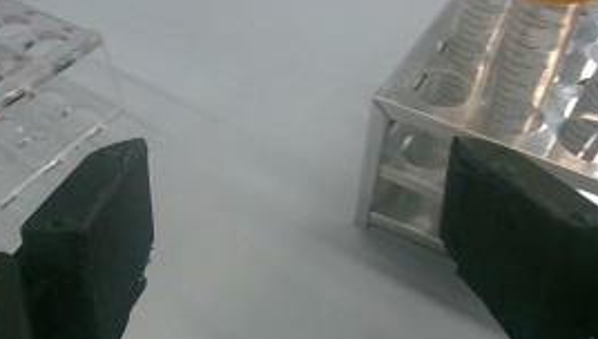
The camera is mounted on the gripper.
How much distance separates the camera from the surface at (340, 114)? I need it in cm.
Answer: 26.6 centimeters
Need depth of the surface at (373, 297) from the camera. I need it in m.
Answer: 0.195 meters
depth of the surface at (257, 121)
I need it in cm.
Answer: 26.1 centimeters
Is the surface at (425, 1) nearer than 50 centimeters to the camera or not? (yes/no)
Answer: yes
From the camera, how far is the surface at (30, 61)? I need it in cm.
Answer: 17.7 centimeters
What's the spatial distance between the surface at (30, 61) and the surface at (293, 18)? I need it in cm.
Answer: 19.0 centimeters
